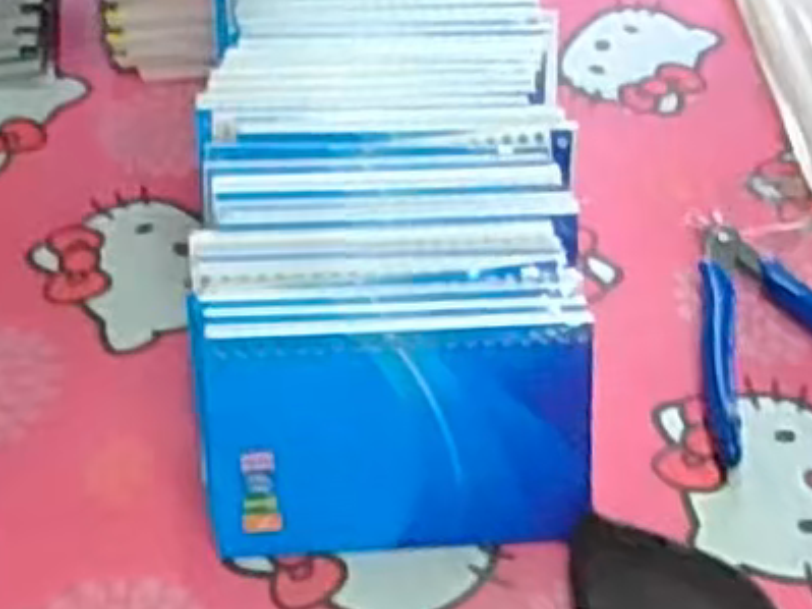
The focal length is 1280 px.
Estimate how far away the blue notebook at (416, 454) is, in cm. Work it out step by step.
Endpoints: (199, 439), (593, 439)
Actual size ≈ 13.6 cm
Size in the image = 593 - 199 = 394 px
Distance from the camera = focal length × actual size / size in the image = 1280 × 13.6 / 394 = 44.2 cm
